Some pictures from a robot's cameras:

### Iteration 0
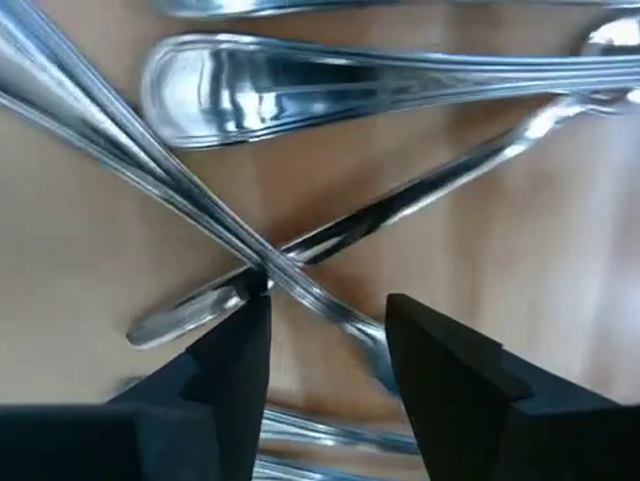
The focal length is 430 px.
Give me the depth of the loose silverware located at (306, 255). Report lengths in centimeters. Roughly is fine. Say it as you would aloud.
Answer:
Eleven centimetres

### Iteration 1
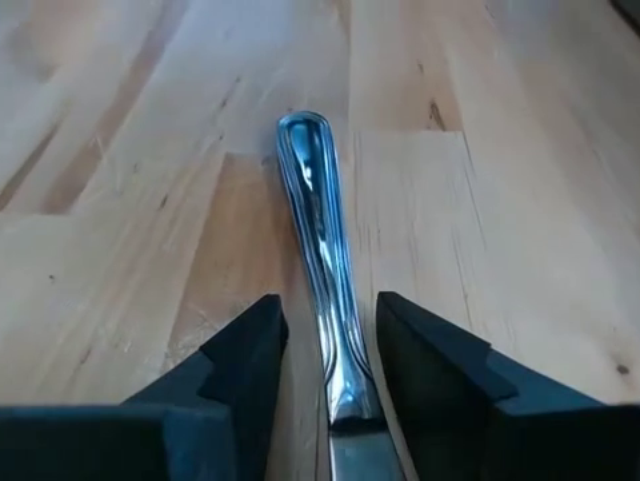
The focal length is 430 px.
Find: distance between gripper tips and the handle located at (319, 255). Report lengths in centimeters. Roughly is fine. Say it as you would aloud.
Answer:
Two centimetres
